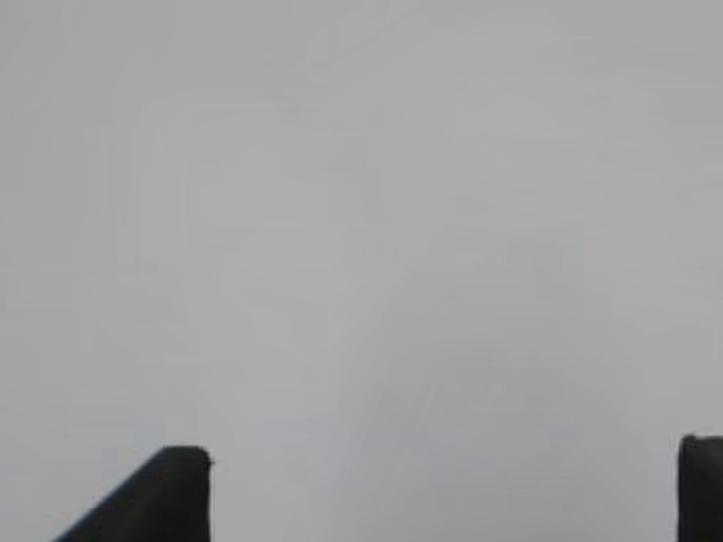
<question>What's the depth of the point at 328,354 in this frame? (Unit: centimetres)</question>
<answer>about 39.7 centimetres</answer>
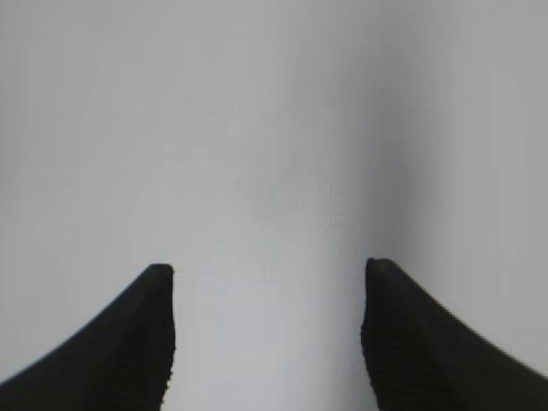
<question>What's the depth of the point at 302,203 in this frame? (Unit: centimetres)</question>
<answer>about 38.7 centimetres</answer>
